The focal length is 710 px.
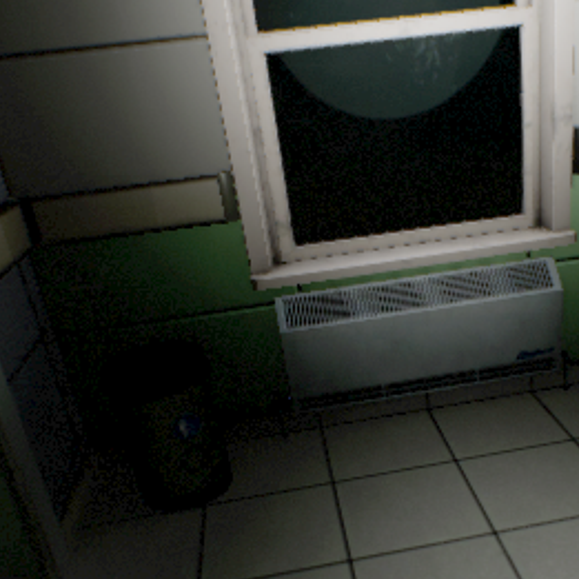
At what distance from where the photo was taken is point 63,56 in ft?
9.06

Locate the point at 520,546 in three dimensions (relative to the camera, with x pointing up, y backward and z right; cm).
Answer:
(-84, -214, 76)

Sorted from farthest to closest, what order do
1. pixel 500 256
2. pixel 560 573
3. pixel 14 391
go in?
pixel 500 256, pixel 14 391, pixel 560 573

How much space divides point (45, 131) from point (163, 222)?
497 mm

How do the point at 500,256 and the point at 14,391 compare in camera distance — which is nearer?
the point at 14,391

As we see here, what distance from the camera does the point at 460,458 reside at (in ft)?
8.96

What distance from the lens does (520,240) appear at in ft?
9.62

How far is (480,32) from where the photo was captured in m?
2.91

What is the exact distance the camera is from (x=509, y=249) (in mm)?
2910

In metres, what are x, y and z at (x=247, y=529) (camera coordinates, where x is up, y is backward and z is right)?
(-0.88, -2.51, -0.15)

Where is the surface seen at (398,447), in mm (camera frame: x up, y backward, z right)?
(-676, -2899, 468)

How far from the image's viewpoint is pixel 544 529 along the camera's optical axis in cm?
221

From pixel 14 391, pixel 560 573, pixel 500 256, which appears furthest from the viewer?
pixel 500 256

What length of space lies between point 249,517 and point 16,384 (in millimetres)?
921

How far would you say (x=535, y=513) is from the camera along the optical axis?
2.30m

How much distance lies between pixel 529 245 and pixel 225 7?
56.7 inches

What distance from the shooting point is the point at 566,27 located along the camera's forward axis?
2.78 m

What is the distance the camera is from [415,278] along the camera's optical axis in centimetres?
301

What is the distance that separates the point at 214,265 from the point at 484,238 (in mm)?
1145

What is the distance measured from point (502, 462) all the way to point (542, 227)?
107cm

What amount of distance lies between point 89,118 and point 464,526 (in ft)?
6.50

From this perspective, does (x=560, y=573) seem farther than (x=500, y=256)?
No
